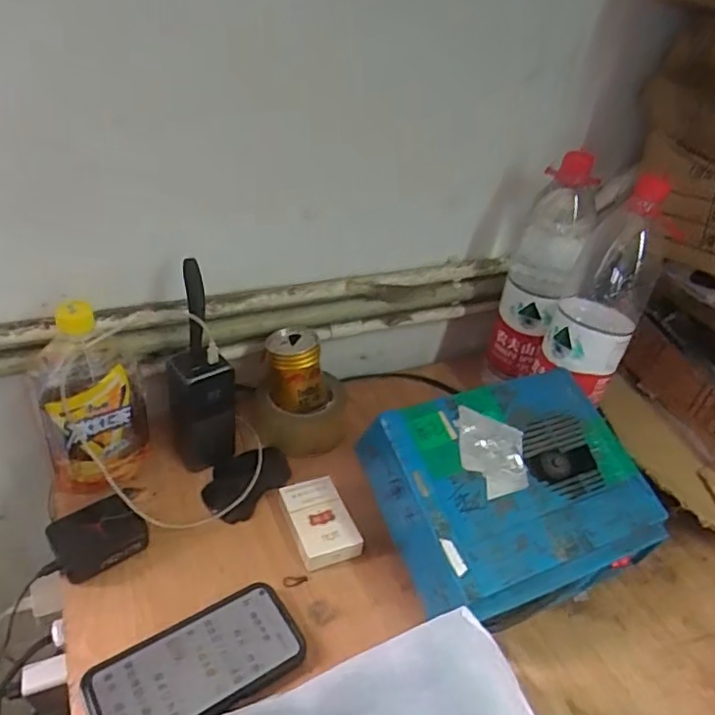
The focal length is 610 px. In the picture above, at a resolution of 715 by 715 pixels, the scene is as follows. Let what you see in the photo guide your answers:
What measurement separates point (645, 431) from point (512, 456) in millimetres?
243

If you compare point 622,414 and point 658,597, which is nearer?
point 658,597

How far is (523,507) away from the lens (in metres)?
0.536

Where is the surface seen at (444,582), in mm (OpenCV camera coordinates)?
(70, 181, 491)

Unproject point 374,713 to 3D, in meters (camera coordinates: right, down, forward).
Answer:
(0.010, 0.217, 0.373)

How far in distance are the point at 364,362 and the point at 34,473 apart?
1.409 feet

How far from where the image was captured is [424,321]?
0.811 m

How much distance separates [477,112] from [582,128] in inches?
7.78

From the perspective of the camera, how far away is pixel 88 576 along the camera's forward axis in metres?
0.546

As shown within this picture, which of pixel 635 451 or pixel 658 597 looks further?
pixel 635 451

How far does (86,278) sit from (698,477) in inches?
26.64

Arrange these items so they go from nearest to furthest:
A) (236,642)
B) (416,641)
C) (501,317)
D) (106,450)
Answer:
(416,641) < (236,642) < (106,450) < (501,317)

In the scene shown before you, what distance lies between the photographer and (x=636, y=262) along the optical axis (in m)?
0.648

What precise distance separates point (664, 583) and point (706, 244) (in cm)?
35.2

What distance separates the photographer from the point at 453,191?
2.431 feet

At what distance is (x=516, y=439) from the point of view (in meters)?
0.582

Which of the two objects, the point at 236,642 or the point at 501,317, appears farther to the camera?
the point at 501,317

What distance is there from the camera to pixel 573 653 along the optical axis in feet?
1.776

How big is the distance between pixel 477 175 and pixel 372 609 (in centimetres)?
51.0

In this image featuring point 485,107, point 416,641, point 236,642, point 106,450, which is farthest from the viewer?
point 485,107

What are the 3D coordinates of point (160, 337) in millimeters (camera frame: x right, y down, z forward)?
(-207, -21, 639)

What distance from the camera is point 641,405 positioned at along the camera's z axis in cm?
74.5

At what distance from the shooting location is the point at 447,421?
569 millimetres
